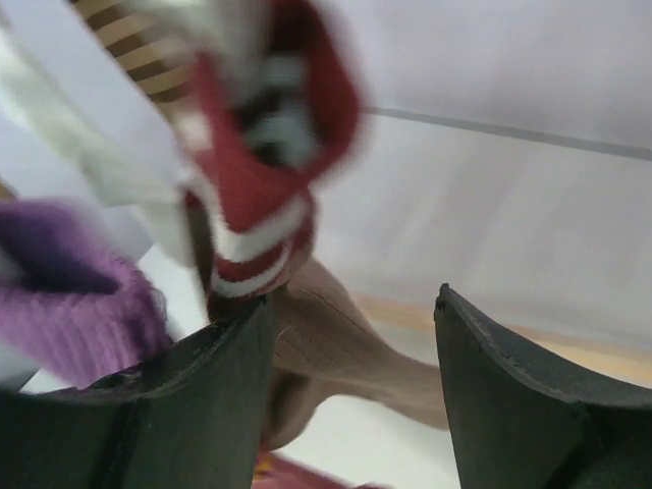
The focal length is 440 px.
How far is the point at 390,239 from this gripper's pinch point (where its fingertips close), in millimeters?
437

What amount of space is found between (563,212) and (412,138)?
0.26 metres

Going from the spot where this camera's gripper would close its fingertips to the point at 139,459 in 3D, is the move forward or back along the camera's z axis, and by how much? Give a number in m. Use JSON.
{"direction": "back", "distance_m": 0.092}

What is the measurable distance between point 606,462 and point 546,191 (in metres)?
0.55

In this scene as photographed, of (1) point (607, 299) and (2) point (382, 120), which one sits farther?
(2) point (382, 120)

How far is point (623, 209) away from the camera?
480mm

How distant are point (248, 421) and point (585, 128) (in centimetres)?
60.1

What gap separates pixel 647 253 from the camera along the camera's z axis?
0.44m

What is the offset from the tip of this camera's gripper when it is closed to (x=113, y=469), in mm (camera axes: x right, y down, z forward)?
(-37, 11, -93)

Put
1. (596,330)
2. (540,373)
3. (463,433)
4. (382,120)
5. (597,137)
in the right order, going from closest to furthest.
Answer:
(540,373)
(463,433)
(596,330)
(597,137)
(382,120)

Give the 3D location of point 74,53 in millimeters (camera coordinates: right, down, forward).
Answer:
(-367, -281, 667)

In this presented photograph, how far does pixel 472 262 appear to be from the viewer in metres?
0.51

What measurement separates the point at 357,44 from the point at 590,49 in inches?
12.96

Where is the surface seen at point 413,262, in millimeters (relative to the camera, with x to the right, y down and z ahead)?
(110, 23, 545)

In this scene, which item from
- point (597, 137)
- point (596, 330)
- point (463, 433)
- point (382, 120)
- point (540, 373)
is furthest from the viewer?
point (382, 120)

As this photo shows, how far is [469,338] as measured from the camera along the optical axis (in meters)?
0.10

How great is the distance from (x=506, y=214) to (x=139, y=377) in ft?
1.73

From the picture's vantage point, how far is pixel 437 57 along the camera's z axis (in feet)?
1.97

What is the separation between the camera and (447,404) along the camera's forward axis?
124 mm

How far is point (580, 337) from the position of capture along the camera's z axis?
1.370 ft

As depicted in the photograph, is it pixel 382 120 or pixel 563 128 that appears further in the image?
pixel 382 120

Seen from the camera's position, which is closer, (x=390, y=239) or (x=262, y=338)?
(x=262, y=338)

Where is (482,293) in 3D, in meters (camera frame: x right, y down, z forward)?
(0.179, 0.057, 0.486)

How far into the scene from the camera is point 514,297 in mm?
469

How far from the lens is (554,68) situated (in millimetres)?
514

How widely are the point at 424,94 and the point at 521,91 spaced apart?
0.15 meters

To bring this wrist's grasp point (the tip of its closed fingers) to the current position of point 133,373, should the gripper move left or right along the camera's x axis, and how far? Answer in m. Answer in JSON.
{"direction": "left", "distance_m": 0.044}
